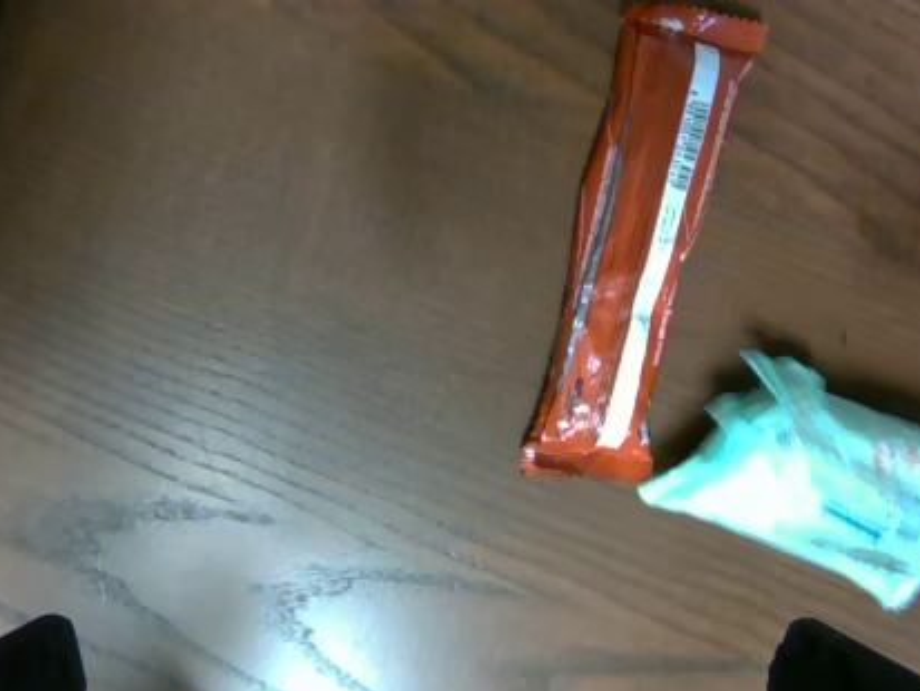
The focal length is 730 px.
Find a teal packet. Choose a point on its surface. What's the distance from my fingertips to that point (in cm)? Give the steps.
Where the fingertips would meet: at (416, 659), depth ~ 9.5 cm
Teal packet: at (816, 475), depth ~ 27.9 cm
Forward = object depth - fingertip depth = 27.9 - 9.5 = 18.4 cm
Right of the fingertips ~ 15.3 cm
Down from the fingertips ~ -0.5 cm
Distance = sqrt(forward**2 + right**2 + down**2) = sqrt(18.4**2 + 15.3**2 + (-0.5)**2) = 23.9 cm
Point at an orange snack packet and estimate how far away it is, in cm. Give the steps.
Location: (689, 47)
Edge pixels: (574, 229), (684, 257)
Apparent size = sqrt((684 - 574)**2 + (257 - 229)**2) = 114 px
True size ~ 4.1 cm
Distance from the camera = focal length * true size / apparent size = 730 * 4.1 / 114 = 26.3 cm
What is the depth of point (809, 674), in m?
0.087
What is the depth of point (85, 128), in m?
0.260
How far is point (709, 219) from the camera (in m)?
0.281
